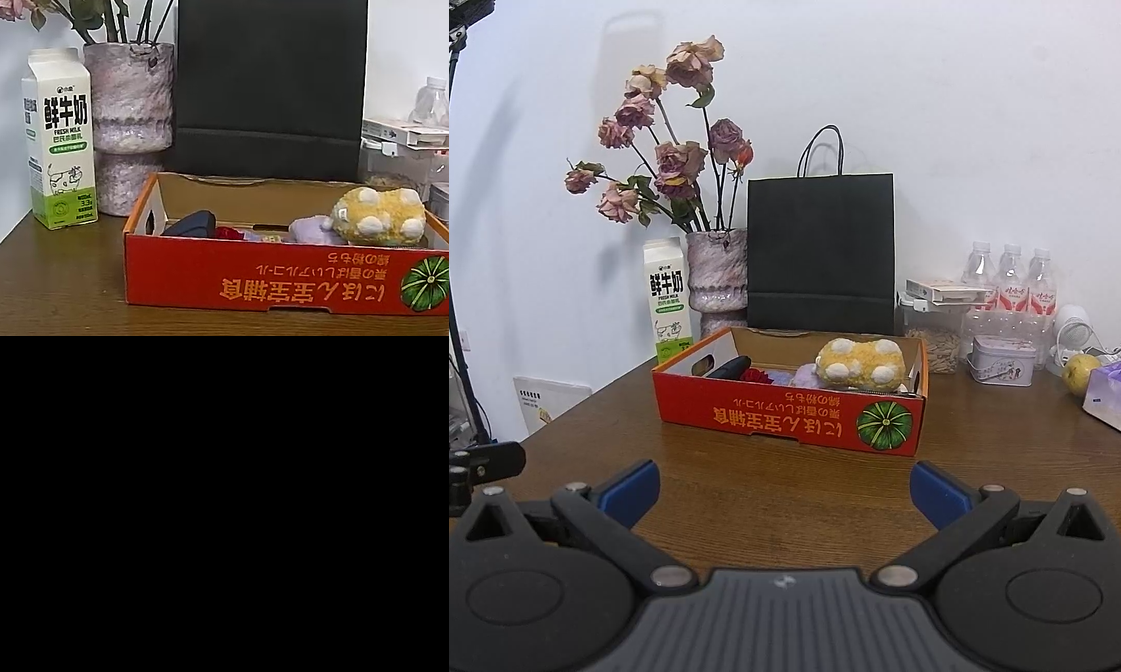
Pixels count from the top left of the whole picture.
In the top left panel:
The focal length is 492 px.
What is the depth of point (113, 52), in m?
0.594
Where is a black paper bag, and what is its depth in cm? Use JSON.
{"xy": [270, 80], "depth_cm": 61.1}
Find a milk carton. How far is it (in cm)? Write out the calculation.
Pixel: (60, 140)
Opposite edges: (54, 49), (64, 227)
Apparent size = √((64 - 54)² + (227 - 49)²) = 178 px
True size ≈ 23.6 cm
Distance = focal length × true size / apparent size = 492 × 23.6 / 178 = 65.2 cm
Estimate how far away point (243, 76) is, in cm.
61.3
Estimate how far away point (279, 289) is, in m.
0.430
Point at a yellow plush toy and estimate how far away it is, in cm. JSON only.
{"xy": [378, 215], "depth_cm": 43.7}
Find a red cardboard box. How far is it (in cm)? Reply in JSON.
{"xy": [290, 284], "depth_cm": 42.6}
